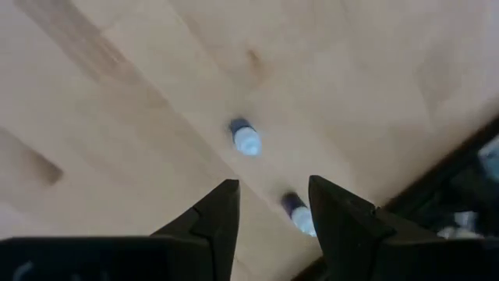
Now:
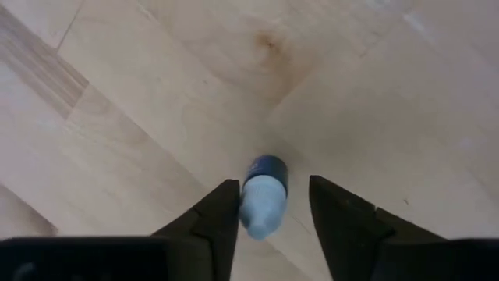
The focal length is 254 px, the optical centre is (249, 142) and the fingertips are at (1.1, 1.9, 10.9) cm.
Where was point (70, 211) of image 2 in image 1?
[81, 156]
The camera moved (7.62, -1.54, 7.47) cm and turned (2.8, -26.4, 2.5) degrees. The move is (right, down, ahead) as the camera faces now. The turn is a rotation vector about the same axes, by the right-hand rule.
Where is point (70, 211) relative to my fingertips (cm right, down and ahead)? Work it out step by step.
In image 1: (81, 156)
Lens distortion: small
Corrected for the turn = (81, 156) rotated by (-2.8, 26.4, -2.5) degrees = (218, 169)
Shift in x = 218 - 70 = 148 px
Pixels from centre = 218 - 249 = -31 px
Depth = (focal length × move right - pixels from centre × move ahead) / shift = (254 × 7.62 - (-31) × 7.47) / 148 = (1935.48 - (-231.57)) / 148 = 2167.05 / 148 = 14.6 cm
Right of the camera ≈ -10.4 cm
Down from the camera ≈ 4.1 cm
From the fingertips = (right, down, depth) - fingertips = (-10.4, 4.1, 14.6) - (1.1, 1.9, 10.9) = (-11.5, 2.2, 3.7) cm
Between the fingers? no
